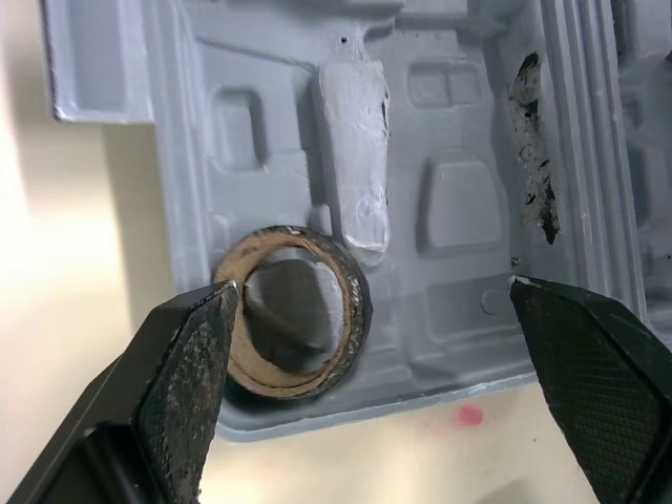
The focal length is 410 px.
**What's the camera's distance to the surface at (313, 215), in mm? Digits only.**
118

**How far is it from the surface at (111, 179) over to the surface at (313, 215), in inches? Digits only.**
2.2

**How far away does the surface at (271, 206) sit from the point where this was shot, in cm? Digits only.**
11.5

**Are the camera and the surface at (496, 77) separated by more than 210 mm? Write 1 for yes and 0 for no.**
0

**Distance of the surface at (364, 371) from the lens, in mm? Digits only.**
119

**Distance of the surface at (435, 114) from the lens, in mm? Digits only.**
130

